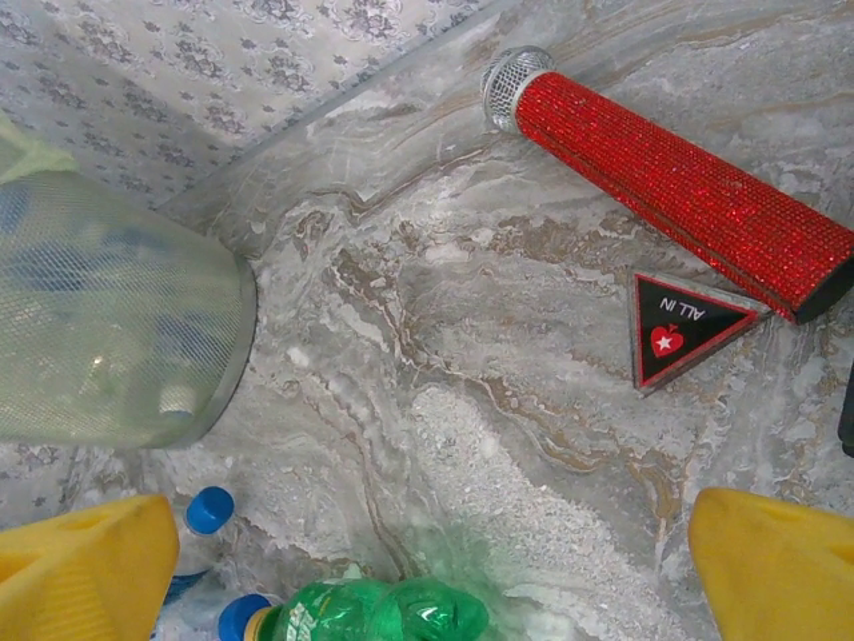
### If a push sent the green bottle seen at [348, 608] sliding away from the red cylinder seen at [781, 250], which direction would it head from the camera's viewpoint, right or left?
Left.

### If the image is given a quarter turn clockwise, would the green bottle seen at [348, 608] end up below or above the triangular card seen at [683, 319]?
Above.

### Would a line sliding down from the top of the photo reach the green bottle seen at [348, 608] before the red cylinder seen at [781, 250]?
No.

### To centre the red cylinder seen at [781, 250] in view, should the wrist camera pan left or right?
Right.

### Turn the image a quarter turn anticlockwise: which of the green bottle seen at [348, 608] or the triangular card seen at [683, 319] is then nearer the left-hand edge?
The triangular card.

